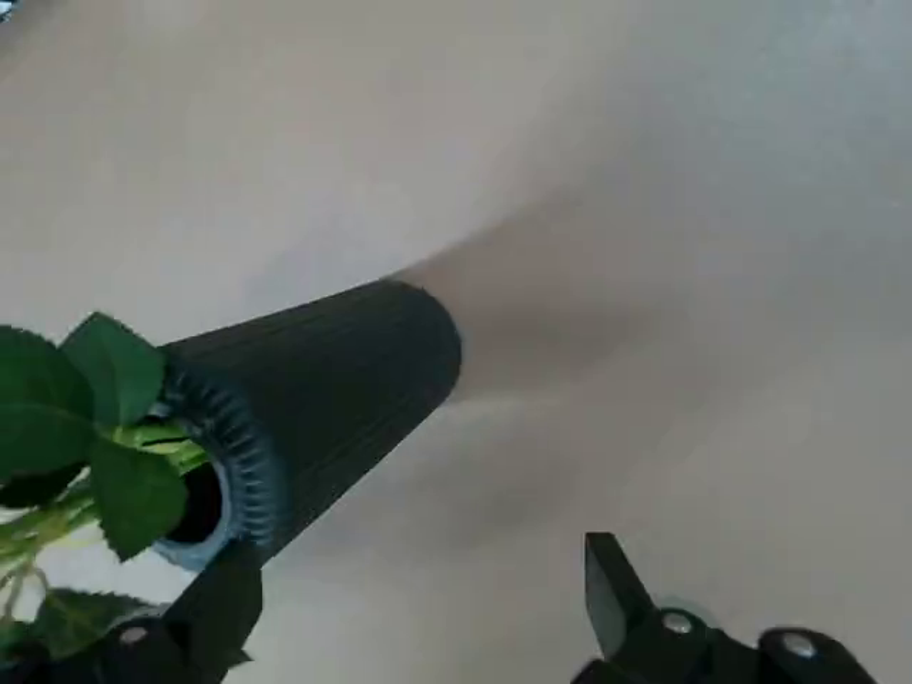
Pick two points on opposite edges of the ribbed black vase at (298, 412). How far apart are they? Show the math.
Actual size ≈ 8.4 cm
Endpoints: (270, 315), (327, 508)
Apparent size = √((327 − 270)² + (508 − 315)²) = 201 px
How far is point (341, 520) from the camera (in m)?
0.413
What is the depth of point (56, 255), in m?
0.448
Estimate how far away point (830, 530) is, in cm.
29.5
